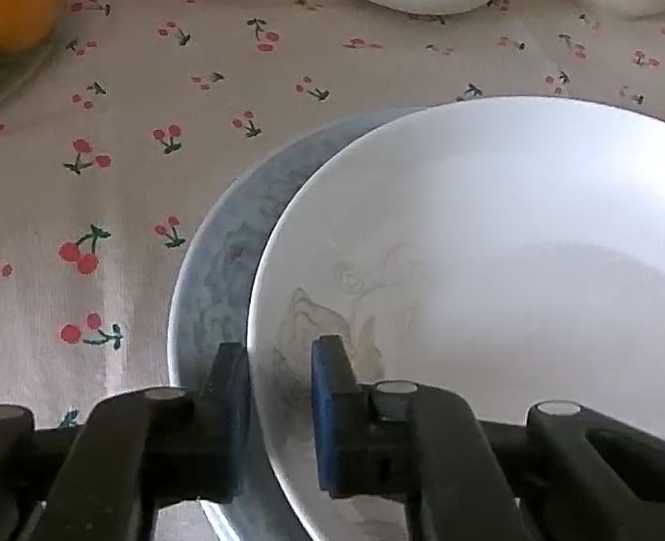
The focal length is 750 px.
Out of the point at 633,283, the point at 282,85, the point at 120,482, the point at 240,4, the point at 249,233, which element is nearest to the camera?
the point at 120,482

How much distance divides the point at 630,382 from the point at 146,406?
146 mm

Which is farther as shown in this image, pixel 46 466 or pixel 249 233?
pixel 249 233

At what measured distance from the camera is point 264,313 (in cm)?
16.2

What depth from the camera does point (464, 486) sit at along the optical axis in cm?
8.0

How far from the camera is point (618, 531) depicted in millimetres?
68

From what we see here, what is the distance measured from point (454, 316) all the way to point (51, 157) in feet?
0.464

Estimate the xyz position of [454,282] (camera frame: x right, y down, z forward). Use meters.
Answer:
(0.034, 0.004, 0.204)

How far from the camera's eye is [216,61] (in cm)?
28.2

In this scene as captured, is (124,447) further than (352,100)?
No

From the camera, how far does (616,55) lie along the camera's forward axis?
13.45 inches

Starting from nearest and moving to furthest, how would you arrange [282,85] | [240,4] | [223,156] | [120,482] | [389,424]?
[120,482], [389,424], [223,156], [282,85], [240,4]

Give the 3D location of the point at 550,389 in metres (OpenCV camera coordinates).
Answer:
(0.060, 0.033, 0.196)

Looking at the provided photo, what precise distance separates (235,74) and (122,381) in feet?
0.449

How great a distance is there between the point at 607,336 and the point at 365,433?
0.396 feet

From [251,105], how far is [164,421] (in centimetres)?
18.8

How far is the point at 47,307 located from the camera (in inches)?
8.03

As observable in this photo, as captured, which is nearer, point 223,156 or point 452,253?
point 452,253

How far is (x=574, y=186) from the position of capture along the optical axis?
0.212 meters

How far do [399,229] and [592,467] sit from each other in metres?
0.121

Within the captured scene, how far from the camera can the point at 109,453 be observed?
0.085m

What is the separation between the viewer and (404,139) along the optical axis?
0.197m

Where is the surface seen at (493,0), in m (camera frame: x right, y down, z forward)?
(0.082, -0.133, 0.349)
